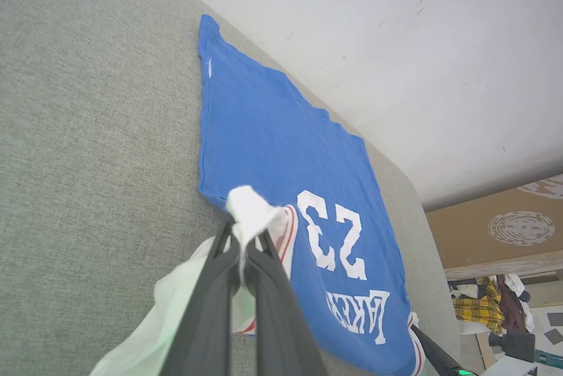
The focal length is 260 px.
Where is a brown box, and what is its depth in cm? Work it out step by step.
Location: (523, 222)
Edge pixels: (506, 190), (526, 259)
Apparent size = sqrt((526 - 506)^2 + (259 - 190)^2) = 72 px
True size ≈ 24.2 cm
Distance from the camera = focal length * true size / apparent size = 260 * 24.2 / 72 = 87.4 cm
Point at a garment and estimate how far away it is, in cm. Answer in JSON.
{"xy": [275, 148], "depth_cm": 27.8}
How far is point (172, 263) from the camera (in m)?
0.173
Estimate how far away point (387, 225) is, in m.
0.401
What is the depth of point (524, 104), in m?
0.636
